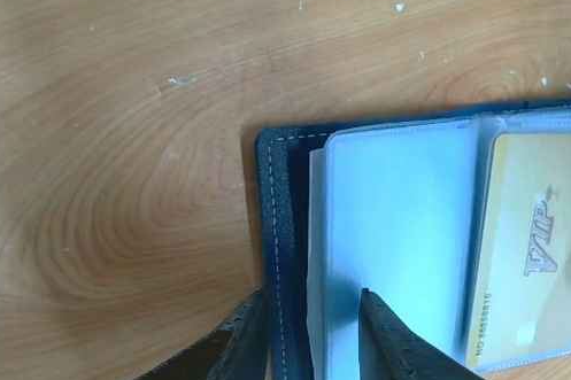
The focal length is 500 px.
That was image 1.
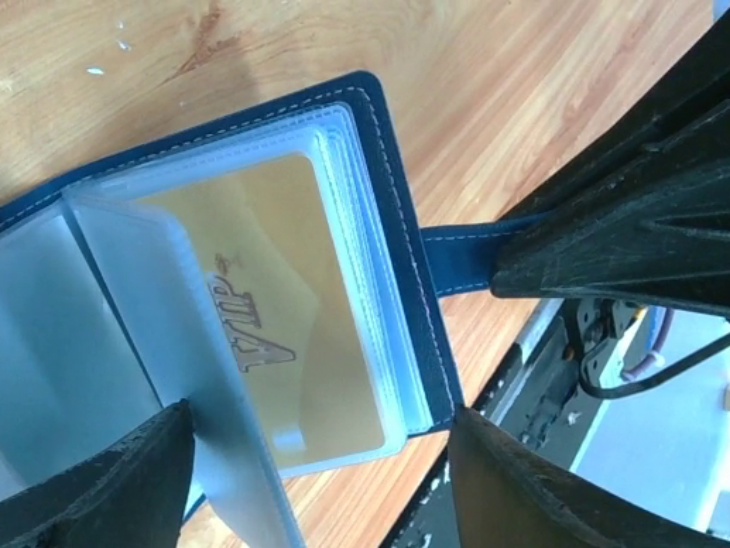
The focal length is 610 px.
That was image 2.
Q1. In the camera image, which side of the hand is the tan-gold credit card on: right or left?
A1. Left.

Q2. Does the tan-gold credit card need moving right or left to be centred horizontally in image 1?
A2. Left.

